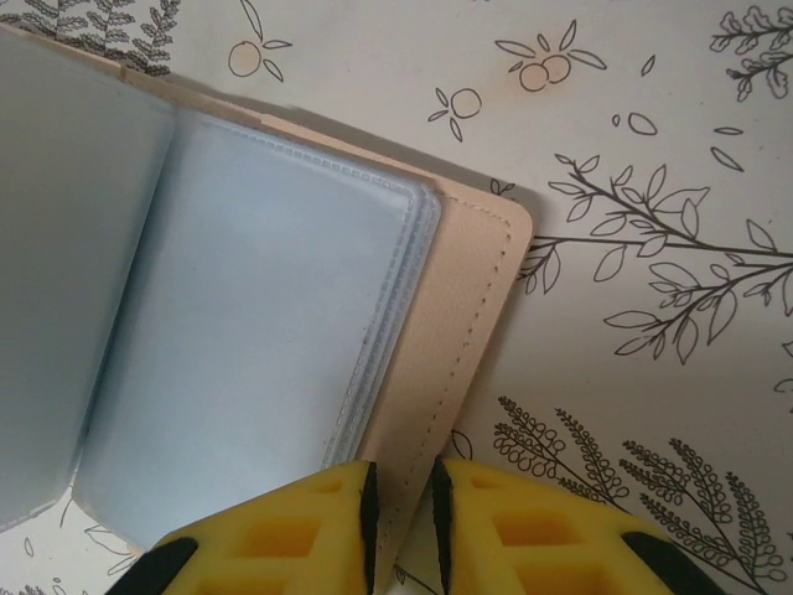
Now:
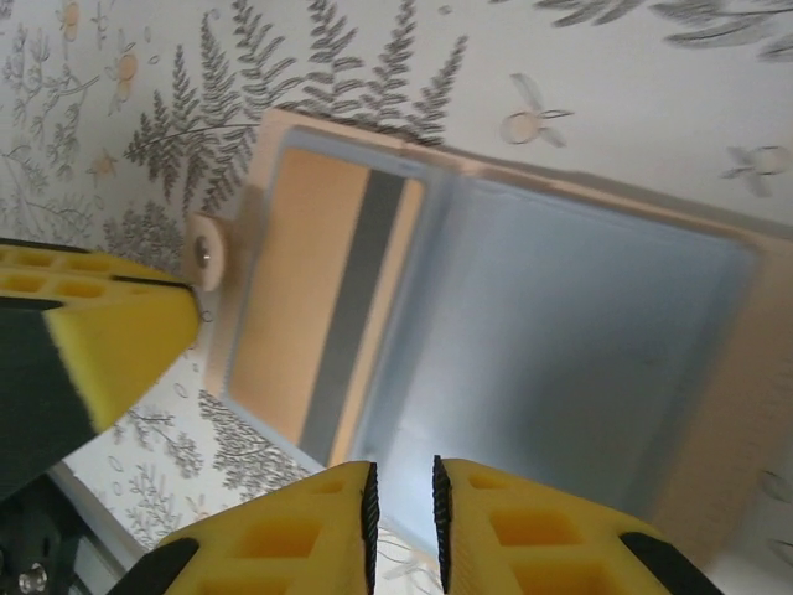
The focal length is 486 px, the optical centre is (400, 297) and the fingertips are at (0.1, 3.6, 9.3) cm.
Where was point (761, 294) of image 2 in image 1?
[446, 243]
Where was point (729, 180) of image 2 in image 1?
[432, 123]
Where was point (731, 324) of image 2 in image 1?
[425, 276]
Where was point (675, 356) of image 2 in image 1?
[369, 308]
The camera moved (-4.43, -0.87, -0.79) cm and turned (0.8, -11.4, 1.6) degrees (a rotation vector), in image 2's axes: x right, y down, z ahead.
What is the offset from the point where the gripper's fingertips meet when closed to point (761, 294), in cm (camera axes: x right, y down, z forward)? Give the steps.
Same point in image 1: (446, 243)
Lens distortion: small
With the camera's turn undone = (446, 243) rotated by (-0.8, 11.4, -1.6) degrees = (545, 245)
Disparity in x = 545 - 761 = -216 px
Pixels from centre = 545 - 400 = 145 px
Depth = (focal length * move right - pixels from centre * move ahead) / disparity = (486 * (-4.43) - 145 * (-0.79)) / (-216) = (-2152.98 - (-114.55)) / (-216) = -2038.43 / (-216) = 9.4 cm
Right of the camera = (x - centre x) * depth / focal length = (761 - 400) * 9.4 / 486 = 7.0 cm
Down from the camera = (y - centre y) * depth / focal length = (294 - 297) * 9.4 / 486 = -0.1 cm
Offset = (right, down, depth) - fingertips = (7.0, -0.1, 9.4) - (0.1, 3.6, 9.3) = (6.9, -3.7, 0.1) cm
Between the fingers? no
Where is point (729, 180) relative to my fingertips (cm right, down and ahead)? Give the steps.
Same point in image 1: (432, 123)
Lens distortion: small
With the camera's turn undone = (432, 123) rotated by (-0.8, 11.4, -1.6) degrees = (526, 123)
Disparity in x = 526 - 729 = -203 px
Pixels from centre = 526 - 400 = 126 px
Depth = (focal length * move right - pixels from centre * move ahead) / disparity = (486 * (-4.43) - 126 * (-0.79)) / (-203) = (-2152.98 - (-99.54)) / (-203) = -2053.44 / (-203) = 10.1 cm
Right of the camera = (x - centre x) * depth / focal length = (729 - 400) * 10.1 / 486 = 6.8 cm
Down from the camera = (y - centre y) * depth / focal length = (180 - 297) * 10.1 / 486 = -2.4 cm
Offset = (right, down, depth) - fingertips = (6.8, -2.4, 10.1) - (0.1, 3.6, 9.3) = (6.7, -6.0, 0.8) cm
Between the fingers? no
